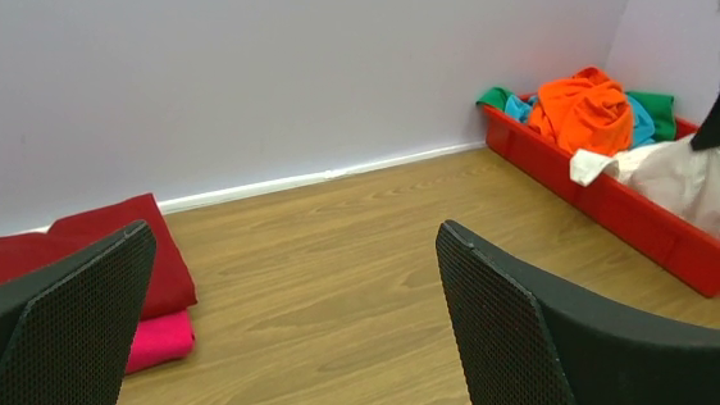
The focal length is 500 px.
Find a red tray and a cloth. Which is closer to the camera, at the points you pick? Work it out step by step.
Red tray: pixel (678, 246), depth ≈ 59.9 cm
Cloth: pixel (582, 112), depth ≈ 76.9 cm
Comparison: 59.9 < 76.9
Closer to the camera: red tray
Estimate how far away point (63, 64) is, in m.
0.583
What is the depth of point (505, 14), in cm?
79.6
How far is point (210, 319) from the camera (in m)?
0.541
